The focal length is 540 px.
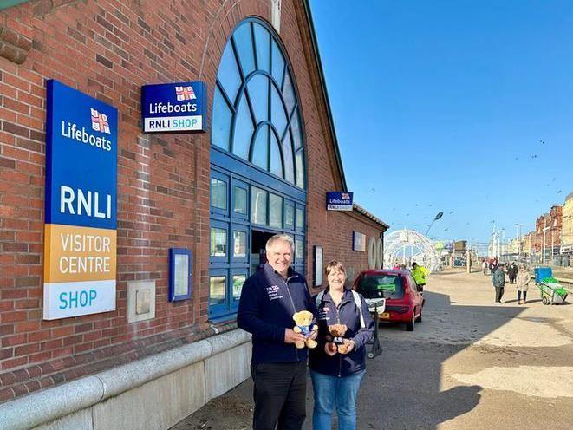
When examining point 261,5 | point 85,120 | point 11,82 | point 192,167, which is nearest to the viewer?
point 11,82

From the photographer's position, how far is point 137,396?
452 cm

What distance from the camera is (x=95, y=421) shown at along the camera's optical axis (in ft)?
13.1

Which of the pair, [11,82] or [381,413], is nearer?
[11,82]

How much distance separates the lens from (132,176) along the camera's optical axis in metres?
4.78

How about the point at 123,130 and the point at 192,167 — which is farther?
the point at 192,167

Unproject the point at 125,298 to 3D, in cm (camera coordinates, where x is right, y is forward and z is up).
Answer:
(-140, 469, -72)

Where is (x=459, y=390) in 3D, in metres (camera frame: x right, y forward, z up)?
(2.15, 6.65, -2.19)

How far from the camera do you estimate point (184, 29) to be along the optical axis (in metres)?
5.86

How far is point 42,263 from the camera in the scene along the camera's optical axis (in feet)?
12.0

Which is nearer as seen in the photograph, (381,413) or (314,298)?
(314,298)

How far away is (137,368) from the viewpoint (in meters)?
4.50

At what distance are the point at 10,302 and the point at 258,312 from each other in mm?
1564

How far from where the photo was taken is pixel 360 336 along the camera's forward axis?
4015 mm

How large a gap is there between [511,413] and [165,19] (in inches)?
216

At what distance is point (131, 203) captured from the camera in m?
4.78

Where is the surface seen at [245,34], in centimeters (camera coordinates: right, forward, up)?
(-60, 802, 269)

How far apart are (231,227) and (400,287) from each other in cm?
586

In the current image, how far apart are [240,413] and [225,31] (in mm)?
4657

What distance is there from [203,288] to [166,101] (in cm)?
229

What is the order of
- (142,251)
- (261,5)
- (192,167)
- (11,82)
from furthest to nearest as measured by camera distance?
(261,5) > (192,167) > (142,251) > (11,82)

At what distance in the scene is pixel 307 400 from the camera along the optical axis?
6137 mm

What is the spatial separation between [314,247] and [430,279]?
28.7 m
